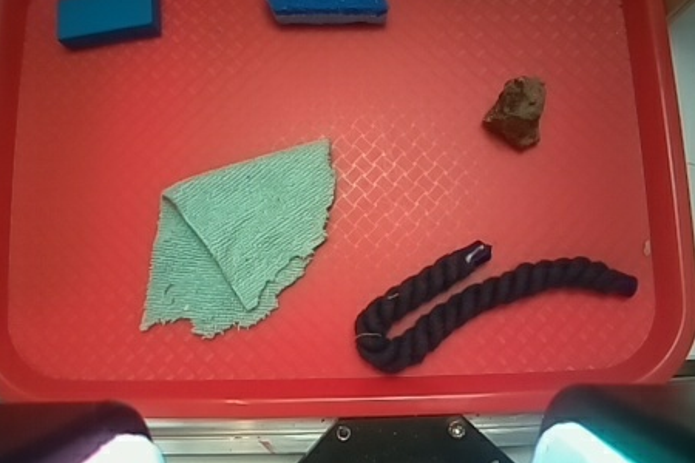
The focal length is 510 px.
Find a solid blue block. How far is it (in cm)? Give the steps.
Position in the image: (111, 16)
Opposite edges: (57, 25), (159, 8)
Apparent span = √((159 − 57)² + (25 − 8)²) = 103 px
Actual span ≈ 6.8 cm
Distance from the camera = focal length × actual span ÷ apparent span = 510 × 6.8 ÷ 103 = 33.7 cm
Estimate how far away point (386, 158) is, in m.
0.315
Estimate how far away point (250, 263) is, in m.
0.305
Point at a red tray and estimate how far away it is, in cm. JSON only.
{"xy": [84, 131], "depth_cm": 31.9}
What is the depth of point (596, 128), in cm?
31.7
